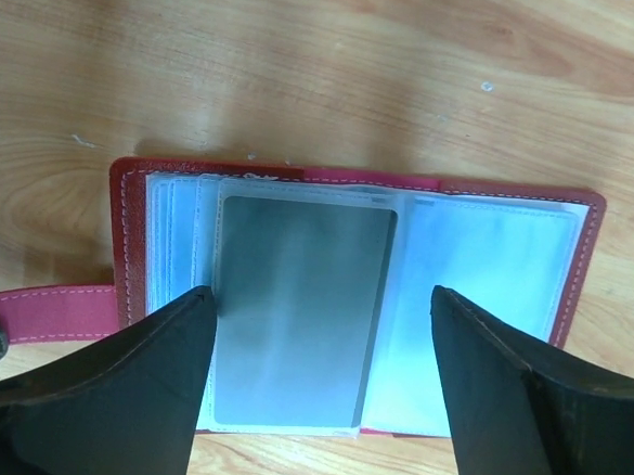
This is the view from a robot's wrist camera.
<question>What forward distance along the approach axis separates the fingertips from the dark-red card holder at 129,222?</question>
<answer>1.5 centimeters</answer>
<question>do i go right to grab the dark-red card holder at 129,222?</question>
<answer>No</answer>
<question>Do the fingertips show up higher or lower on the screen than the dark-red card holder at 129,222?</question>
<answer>Lower</answer>
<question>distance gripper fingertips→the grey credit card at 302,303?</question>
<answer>0.5 centimeters</answer>
